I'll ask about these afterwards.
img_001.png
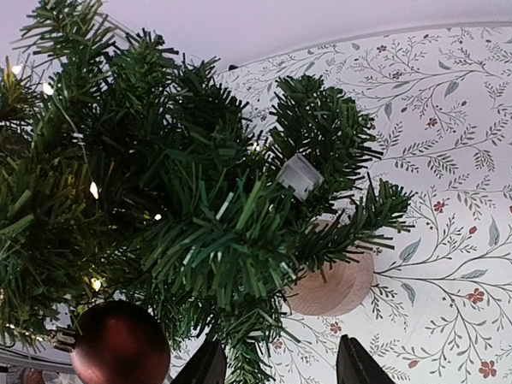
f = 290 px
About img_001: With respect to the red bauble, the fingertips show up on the right side of the frame.
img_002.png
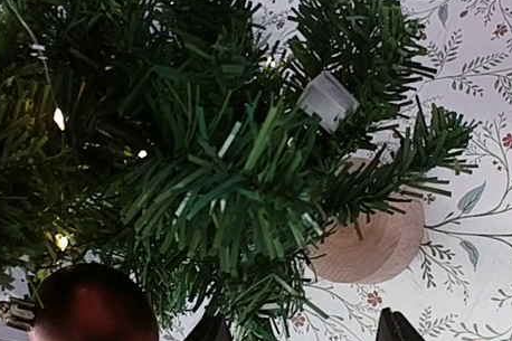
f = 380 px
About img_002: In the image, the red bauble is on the left.
